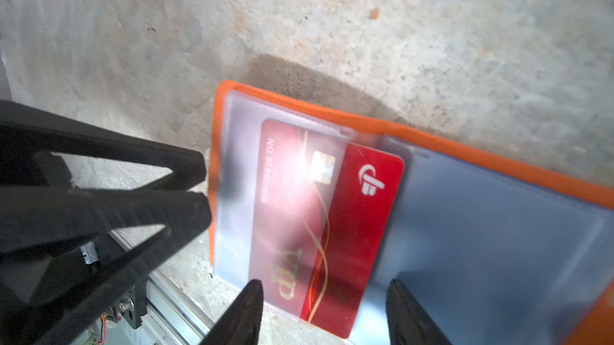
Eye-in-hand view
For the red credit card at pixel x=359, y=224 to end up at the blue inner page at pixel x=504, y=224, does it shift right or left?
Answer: Right
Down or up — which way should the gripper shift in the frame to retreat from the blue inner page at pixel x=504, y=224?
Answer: Down
